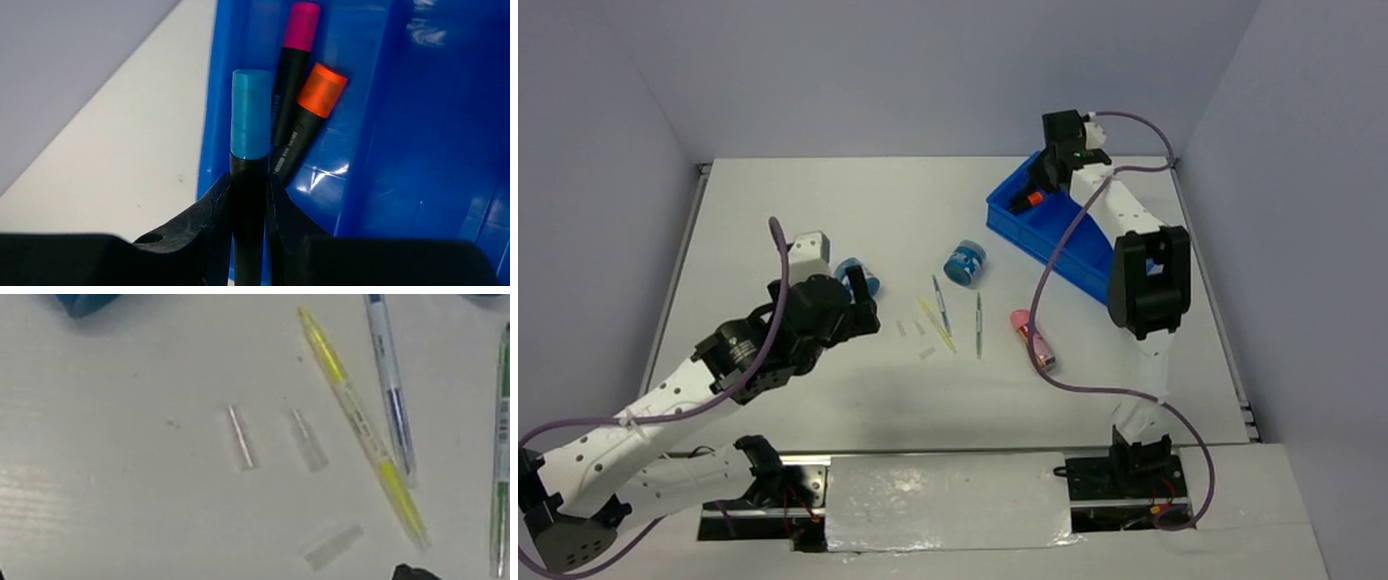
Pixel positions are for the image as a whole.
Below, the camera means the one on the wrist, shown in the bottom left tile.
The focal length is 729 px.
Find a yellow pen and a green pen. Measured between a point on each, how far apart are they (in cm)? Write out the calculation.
Yellow pen: at (362, 426), depth ≈ 38.4 cm
Green pen: at (503, 444), depth ≈ 40.6 cm
Offset across the image ≈ 8.4 cm
Depth offset = 40.6 − 38.4 = 2.2 cm
Total distance = √(offset across the image² + depth offset²) = √(8.4² + 2.2²) = 8.7 cm
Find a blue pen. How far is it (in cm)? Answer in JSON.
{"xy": [385, 352], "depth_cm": 39.0}
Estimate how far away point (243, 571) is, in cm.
36.6
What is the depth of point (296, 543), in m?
0.374
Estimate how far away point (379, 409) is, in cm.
39.2
